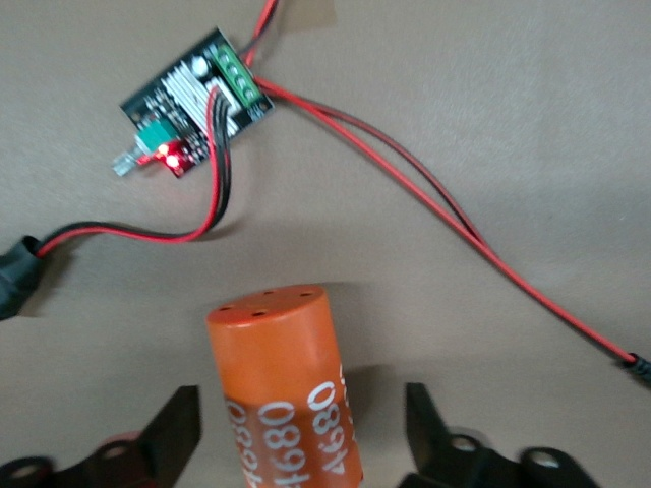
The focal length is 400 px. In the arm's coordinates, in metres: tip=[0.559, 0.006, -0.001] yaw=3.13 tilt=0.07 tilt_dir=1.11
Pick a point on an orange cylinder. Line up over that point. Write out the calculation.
Orange cylinder: pixel (291, 391)
Where the gripper would land: (303, 397)
Offset right in the image ≈ -0.001 m
Offset up in the image ≈ 0.019 m
Image right, in the arm's axes = (cos(yaw), sin(yaw)) = (cos(3.13), sin(3.13)) = (-1.000, 0.012)
Image up, in the arm's axes = (-sin(yaw), cos(yaw)) = (-0.012, -1.000)
Move = offset right * image right + offset up * image up = -0.001 * (-1.000, 0.012) + 0.019 * (-0.012, -1.000) = (0.001, -0.019) m
Goal = tip + move = (0.559, 0.006) + (0.001, -0.019) = (0.560, -0.013) m
Distance to move = sqrt(0.001^2 + (-0.019)^2) = 0.019 m
Lined up already (within 0.02 m)? 0.019 < 0.02, so yes
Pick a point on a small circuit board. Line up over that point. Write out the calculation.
Small circuit board: pixel (198, 102)
Where the gripper would land: (303, 397)
Offset right in the image ≈ -0.036 m
Offset up in the image ≈ 0.120 m
Image right, in the arm's axes = (cos(yaw), sin(yaw)) = (cos(3.13), sin(3.13)) = (-1.000, 0.012)
Image up, in the arm's axes = (-sin(yaw), cos(yaw)) = (-0.012, -1.000)
Move = offset right * image right + offset up * image up = -0.036 * (-1.000, 0.012) + 0.120 * (-0.012, -1.000) = (0.035, -0.120) m
Goal = tip + move = (0.559, 0.006) + (0.035, -0.120) = (0.594, -0.114) m
Distance to move = sqrt(0.035^2 + (-0.120)^2) = 0.125 m
Lined up already (within 0.02 m)? 0.125 >= 0.02, so no
